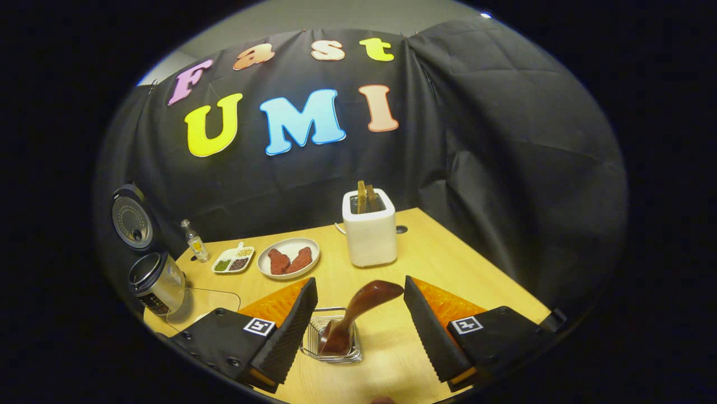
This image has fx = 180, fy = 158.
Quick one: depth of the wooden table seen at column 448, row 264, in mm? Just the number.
388

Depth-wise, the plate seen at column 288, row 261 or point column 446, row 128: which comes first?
plate seen at column 288, row 261

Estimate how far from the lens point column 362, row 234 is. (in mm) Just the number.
396

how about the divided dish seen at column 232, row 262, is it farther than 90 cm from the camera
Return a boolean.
false

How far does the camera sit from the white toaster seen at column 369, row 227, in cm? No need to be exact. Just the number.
39

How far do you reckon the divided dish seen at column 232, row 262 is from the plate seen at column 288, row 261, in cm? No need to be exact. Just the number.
23

